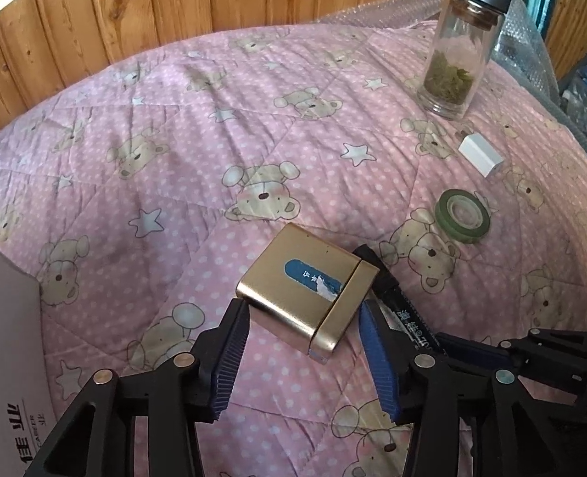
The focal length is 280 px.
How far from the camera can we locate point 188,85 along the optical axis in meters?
0.28

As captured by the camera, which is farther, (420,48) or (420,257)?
(420,48)

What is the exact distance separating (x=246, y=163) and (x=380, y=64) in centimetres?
26.2

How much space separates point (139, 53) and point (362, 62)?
1.122 ft

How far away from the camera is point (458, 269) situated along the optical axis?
0.588 feet

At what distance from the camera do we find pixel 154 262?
174mm

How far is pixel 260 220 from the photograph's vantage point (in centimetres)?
19.3

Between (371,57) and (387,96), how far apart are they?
11.9 centimetres

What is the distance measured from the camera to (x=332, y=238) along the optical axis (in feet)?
0.62

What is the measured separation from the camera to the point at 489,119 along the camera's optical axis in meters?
0.29

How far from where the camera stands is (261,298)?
0.399 feet

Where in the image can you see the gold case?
(305, 286)

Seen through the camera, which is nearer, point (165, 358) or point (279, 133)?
point (165, 358)

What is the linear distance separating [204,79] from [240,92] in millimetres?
61

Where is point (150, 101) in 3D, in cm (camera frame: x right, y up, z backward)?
(-16.6, 15.6, -26.9)

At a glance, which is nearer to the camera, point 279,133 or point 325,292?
point 325,292

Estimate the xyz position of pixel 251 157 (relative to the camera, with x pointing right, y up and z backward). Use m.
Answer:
(-0.034, 0.066, -0.224)

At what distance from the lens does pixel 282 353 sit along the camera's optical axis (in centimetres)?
15.0
